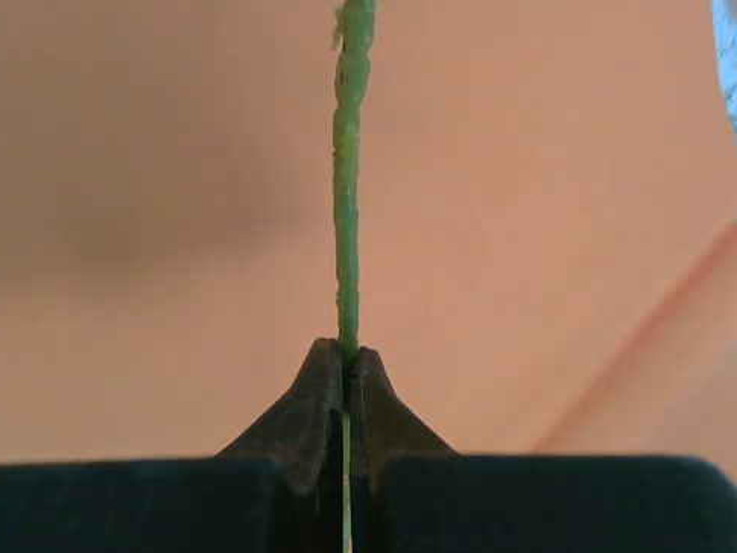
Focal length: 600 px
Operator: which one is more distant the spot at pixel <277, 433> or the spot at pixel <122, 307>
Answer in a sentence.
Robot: That's the spot at pixel <122, 307>.
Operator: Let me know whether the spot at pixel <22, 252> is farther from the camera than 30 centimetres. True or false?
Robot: False.
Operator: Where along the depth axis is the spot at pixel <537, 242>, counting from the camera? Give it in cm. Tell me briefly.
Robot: Roughly 24.3 centimetres.
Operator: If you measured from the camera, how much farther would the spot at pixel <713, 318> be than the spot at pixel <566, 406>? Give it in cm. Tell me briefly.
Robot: Roughly 7.1 centimetres farther from the camera.
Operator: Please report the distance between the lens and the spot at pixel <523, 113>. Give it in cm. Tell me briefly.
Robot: Approximately 22.5 centimetres.
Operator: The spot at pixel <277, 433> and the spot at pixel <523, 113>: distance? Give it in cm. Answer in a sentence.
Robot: They're about 17.7 centimetres apart.
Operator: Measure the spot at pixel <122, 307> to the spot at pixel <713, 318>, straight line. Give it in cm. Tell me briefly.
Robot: Approximately 33.1 centimetres.
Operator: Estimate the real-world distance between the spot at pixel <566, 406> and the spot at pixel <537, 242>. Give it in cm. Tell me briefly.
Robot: Close to 8.6 centimetres.
